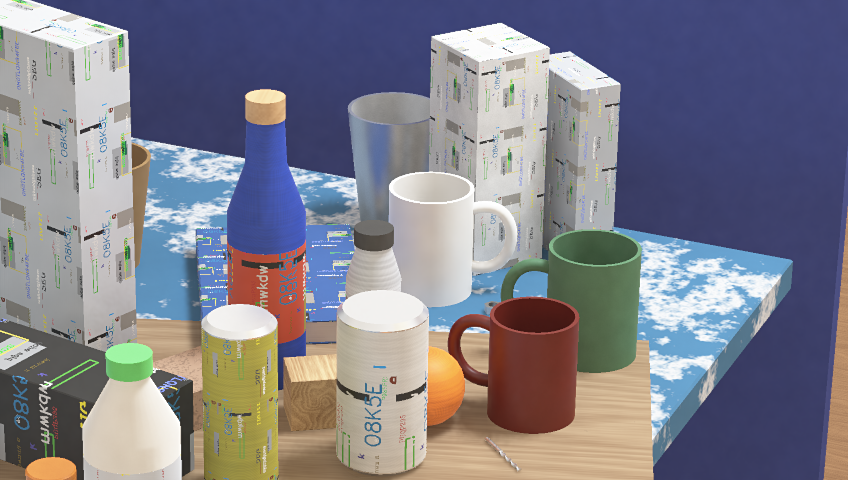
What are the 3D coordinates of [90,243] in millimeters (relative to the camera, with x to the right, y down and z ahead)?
(-252, 3, 1989)

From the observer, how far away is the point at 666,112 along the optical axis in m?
2.407

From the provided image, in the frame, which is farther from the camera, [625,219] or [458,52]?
[625,219]

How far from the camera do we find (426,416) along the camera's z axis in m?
1.912

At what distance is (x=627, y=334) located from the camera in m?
2.064

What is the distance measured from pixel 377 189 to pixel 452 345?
0.314 metres

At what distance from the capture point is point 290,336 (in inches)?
79.33

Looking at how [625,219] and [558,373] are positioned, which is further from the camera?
[625,219]

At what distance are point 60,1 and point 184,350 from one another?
663 mm

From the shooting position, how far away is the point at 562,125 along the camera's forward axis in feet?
7.279

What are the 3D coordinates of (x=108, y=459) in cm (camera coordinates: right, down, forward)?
(-20.2, 14.1, 168.2)

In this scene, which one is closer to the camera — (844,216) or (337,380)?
(337,380)

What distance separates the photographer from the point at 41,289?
6.657ft

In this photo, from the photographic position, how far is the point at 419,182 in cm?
219.9

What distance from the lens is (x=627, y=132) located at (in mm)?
2431

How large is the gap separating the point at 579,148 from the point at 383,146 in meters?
0.176

